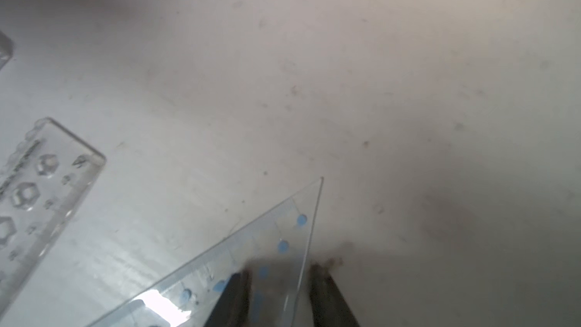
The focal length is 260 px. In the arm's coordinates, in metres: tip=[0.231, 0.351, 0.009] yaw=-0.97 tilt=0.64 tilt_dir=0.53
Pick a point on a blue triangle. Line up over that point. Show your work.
Blue triangle: at (247, 241)
Going straight down, the gripper lands at: (279, 285)
Error right in the picture ≈ -0.012 m
Error up in the picture ≈ 0.014 m
Picture right, in the arm's axes = (cos(yaw), sin(yaw)) = (cos(-0.97), sin(-0.97)) = (0.565, -0.825)
Picture up, in the arm's axes = (-sin(yaw), cos(yaw)) = (0.825, 0.565)
Move = error right × picture right + error up × picture up = -0.012 × (0.565, -0.825) + 0.014 × (0.825, 0.565) = (0.005, 0.018) m
Target = tip + move = (0.231, 0.351) + (0.005, 0.018) = (0.236, 0.369) m
Distance to move = √(0.005² + 0.018²) = 0.019 m
Lined up before moving (within 0.02 m)? 0.019 < 0.02, so yes
